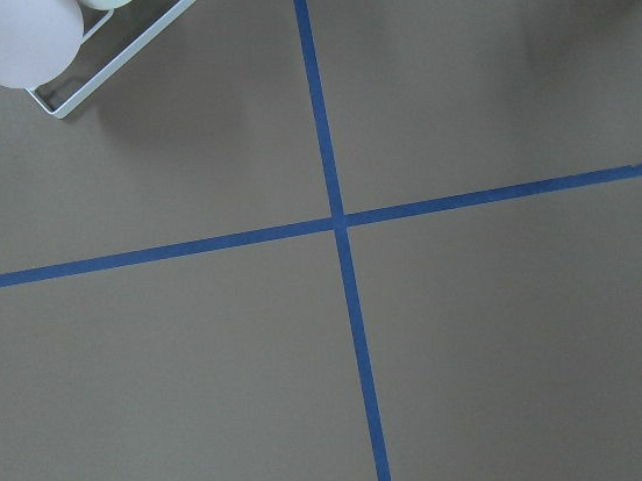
- Quick check: how far is the surface at 135,337 from the surface at 85,155, in mm? Roughly is fine. Answer in JSON.
- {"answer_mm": 150}
- Report the depth value at the surface at 85,155. Measure in mm. Roughly is fine. Answer in JSON.
- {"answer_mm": 425}
- Depth reading at the surface at 304,135, in mm? Roughly is fine. Answer in JSON.
- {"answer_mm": 426}
- How distant is the surface at 610,227 from the surface at 377,73, in mm? Roughly is fine. Answer in JSON.
- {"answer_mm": 217}
